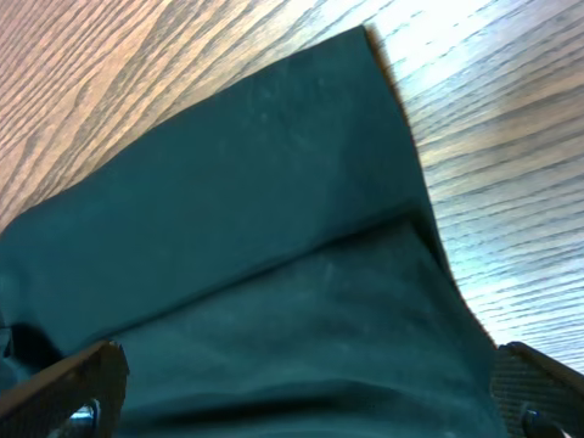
Can you measure point column 464, row 90 to point column 329, row 304? (Unit: cm) Format: JSON
Answer:
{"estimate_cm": 13.5}
Tell me how much more distant point column 329, row 304 is than point column 504, row 397. (Unit: cm) Format: JSON
Answer:
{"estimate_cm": 14.2}
Tell me the distance between the camera and point column 464, row 90. (Unit: cm) Format: JSON
Answer:
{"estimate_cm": 16.4}
What's the additional depth of point column 540, row 291 compared with point column 438, row 26? (Unit: cm) Format: JSON
Answer:
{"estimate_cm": 2.6}
i need the depth for point column 208, row 235
(Unit: cm) Format: JSON
Answer:
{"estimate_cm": 25.2}
Along the viewing direction, how far away is point column 563, row 281? (Unit: cm) Format: JSON
Answer:
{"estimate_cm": 17.8}
If I drew a straight line from point column 563, row 281 to point column 504, row 397, how long would it be? (Unit: cm) Format: JSON
Answer:
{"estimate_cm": 11.9}
